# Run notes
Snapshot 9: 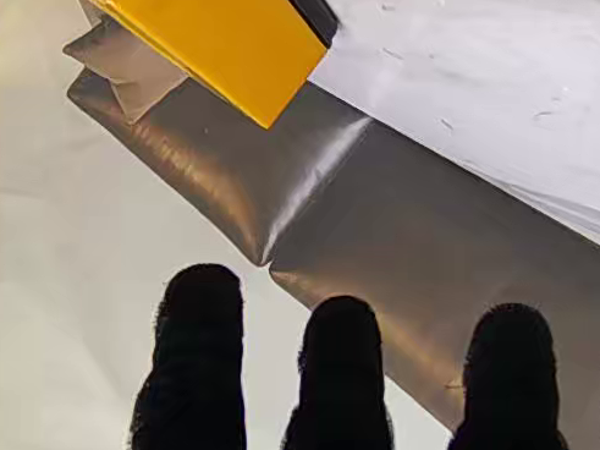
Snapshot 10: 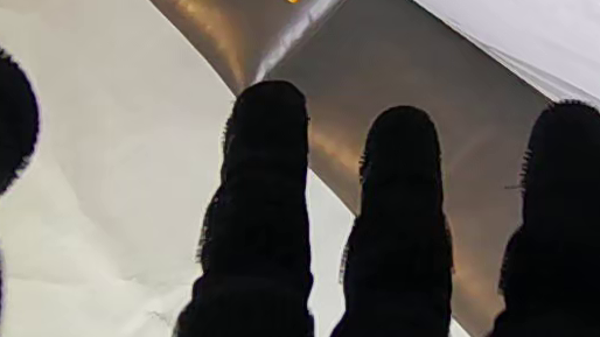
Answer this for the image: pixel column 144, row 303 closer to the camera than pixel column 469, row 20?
no

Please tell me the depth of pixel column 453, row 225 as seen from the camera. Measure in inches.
around 20.6in

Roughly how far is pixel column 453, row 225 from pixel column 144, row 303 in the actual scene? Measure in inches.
around 11.6in

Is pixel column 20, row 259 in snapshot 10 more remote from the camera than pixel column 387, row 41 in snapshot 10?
yes

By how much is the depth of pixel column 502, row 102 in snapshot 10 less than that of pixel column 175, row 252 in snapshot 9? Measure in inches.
6.5in

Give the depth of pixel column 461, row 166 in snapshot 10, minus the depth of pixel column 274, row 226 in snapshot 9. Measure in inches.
-4.6in

